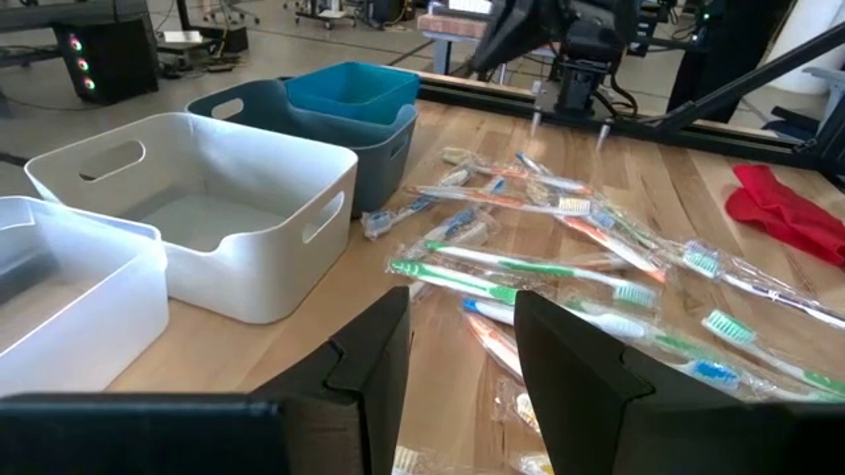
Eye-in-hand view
is the toothbrush at (631, 292) left of the jaws
(A) No
(B) Yes
(A) No
Does the end effector have to travel left to line up with the white bin at (83, 261)?
(A) Yes
(B) No
(A) Yes
